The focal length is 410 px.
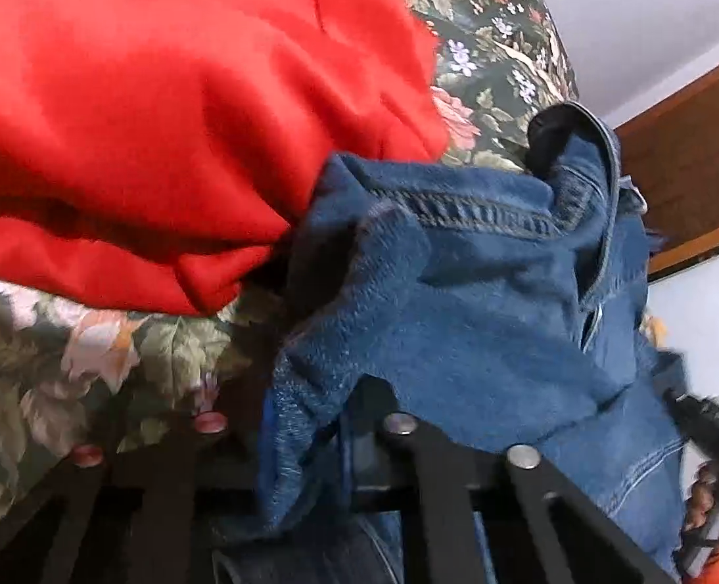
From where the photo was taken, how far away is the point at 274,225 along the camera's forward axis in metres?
0.12

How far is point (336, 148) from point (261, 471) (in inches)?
3.69

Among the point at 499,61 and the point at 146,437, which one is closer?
the point at 146,437

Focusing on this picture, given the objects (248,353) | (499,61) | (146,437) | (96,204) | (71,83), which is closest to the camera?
(71,83)

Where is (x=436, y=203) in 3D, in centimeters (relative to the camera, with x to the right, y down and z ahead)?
(2.4, -2.7, 12.2)

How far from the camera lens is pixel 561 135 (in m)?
0.19

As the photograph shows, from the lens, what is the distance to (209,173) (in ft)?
0.31

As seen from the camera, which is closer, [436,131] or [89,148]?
[89,148]

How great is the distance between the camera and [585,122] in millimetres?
176

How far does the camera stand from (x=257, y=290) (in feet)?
0.49

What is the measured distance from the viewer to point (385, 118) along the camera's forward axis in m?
0.12

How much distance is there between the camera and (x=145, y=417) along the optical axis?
114 millimetres

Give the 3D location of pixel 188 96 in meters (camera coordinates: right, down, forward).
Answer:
(-0.039, -0.045, 0.080)

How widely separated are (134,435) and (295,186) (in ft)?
0.31

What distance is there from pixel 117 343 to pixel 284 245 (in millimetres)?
66

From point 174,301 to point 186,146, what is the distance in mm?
59

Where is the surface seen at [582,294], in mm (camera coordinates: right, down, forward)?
(122, 5, 195)

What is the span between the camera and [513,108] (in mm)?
242

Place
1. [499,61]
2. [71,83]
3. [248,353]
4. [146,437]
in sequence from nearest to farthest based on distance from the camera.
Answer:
[71,83]
[146,437]
[248,353]
[499,61]

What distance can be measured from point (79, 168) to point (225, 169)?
0.04 meters

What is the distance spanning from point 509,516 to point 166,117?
11.1 cm

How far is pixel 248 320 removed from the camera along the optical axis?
0.478 feet

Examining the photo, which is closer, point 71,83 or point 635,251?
point 71,83
